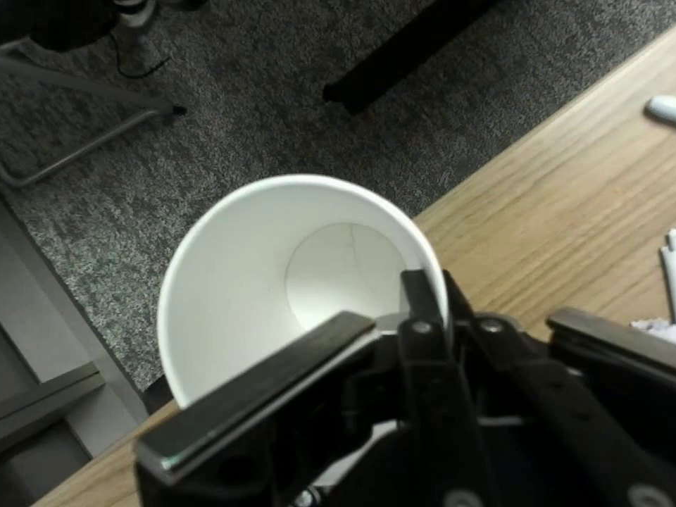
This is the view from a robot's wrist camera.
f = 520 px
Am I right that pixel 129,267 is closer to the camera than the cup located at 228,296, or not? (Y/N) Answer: N
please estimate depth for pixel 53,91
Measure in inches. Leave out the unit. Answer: 45.8
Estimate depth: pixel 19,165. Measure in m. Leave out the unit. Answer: 1.205
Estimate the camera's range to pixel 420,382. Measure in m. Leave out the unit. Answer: 0.101
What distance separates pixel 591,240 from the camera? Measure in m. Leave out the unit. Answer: 0.269
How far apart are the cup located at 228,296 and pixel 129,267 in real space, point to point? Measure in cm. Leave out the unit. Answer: 104.9
